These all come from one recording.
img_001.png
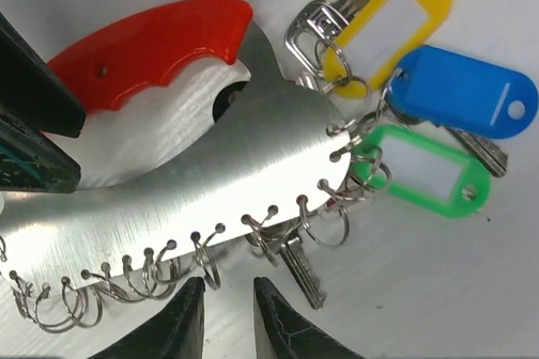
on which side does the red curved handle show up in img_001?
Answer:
left
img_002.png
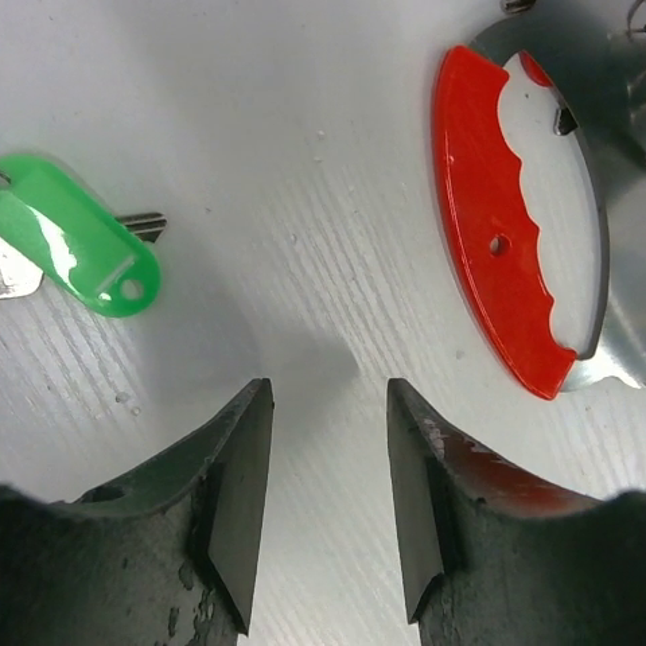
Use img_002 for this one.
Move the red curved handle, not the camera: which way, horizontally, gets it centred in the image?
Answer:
left
